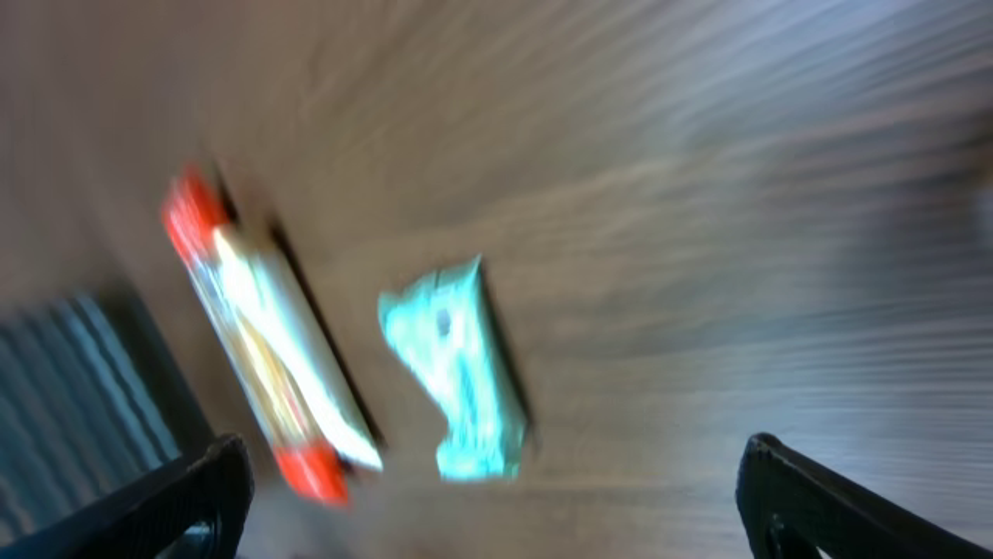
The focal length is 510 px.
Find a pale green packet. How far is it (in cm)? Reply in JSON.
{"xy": [436, 320], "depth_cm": 28.9}
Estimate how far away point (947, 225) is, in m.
0.161
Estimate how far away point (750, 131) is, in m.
0.183
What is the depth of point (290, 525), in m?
0.631
